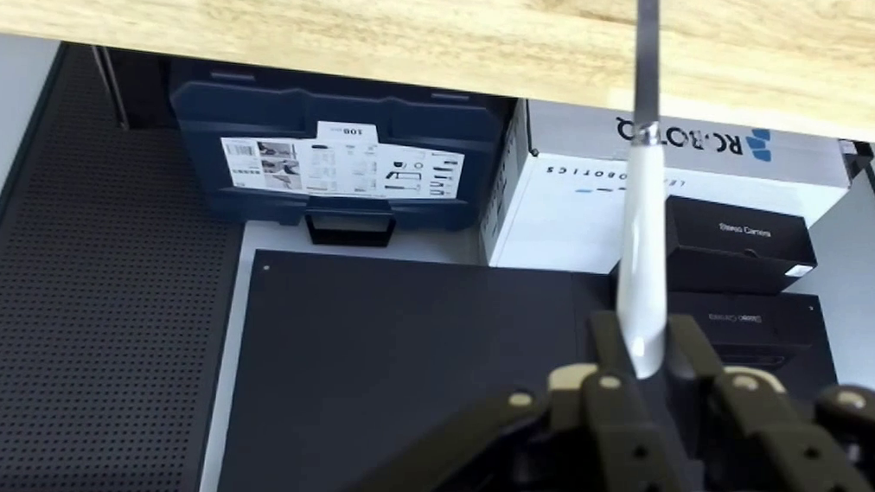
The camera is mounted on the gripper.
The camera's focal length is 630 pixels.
Question: Tell me how wide the white handle is.
Answer: 0.011 metres

Question: how long is the thing, the white handle
Answer: 0.058 metres

Question: Estimate depth: the blue case.
Answer: 0.700 metres

